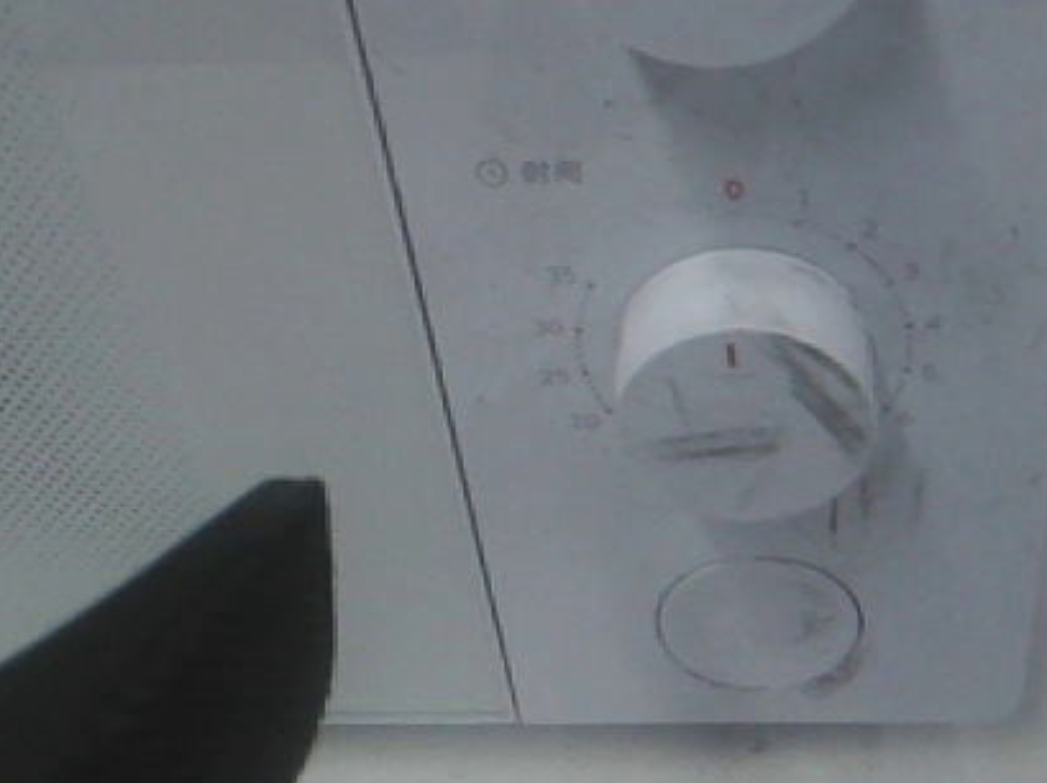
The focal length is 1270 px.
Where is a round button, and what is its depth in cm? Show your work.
Pixel: (751, 623)
Opposite edges: (659, 624), (861, 624)
Size in the image = 861 - 659 = 202 px
True size ~ 3.5 cm
Depth = focal length * true size / size in the image = 1270 * 3.5 / 202 = 22.0 cm
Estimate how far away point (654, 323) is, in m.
0.17
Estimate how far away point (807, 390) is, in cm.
16.8
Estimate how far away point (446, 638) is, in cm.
22.7
